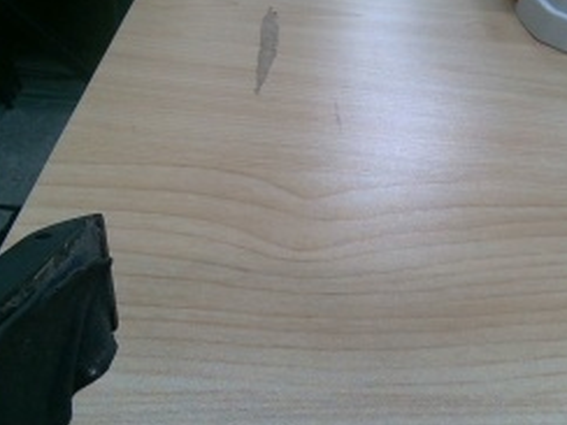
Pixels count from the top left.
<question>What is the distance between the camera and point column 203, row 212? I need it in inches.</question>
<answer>About 6.4 inches</answer>
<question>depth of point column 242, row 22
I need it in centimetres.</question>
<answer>About 26.6 centimetres</answer>
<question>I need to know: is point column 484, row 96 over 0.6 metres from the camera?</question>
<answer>No</answer>
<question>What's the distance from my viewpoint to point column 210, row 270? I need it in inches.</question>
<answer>About 5.8 inches</answer>
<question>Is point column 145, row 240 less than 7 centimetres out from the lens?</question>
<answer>No</answer>
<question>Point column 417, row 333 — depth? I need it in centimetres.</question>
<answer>About 13.7 centimetres</answer>
